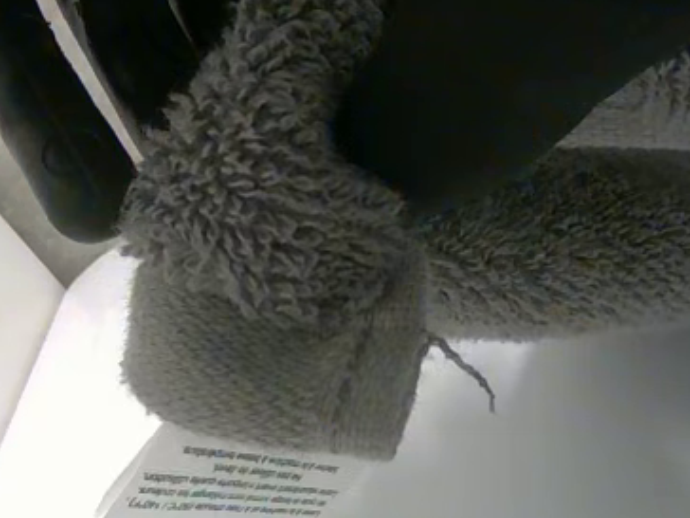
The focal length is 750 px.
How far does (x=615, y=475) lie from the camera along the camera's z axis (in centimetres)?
18.9

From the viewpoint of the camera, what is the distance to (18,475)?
1.294 feet

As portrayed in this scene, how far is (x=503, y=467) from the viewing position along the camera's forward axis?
0.210 m

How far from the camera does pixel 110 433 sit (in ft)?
1.199

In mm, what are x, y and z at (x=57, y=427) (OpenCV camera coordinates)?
(-162, 95, 411)

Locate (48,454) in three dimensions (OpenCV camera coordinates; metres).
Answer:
(-0.159, 0.105, 0.392)

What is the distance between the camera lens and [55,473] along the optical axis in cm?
37.0

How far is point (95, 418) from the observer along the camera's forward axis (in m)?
0.389

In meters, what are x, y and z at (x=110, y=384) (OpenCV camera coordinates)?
(-0.131, 0.070, 0.411)

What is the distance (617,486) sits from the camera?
0.612ft

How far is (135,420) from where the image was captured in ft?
1.193

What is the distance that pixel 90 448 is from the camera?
1.203ft
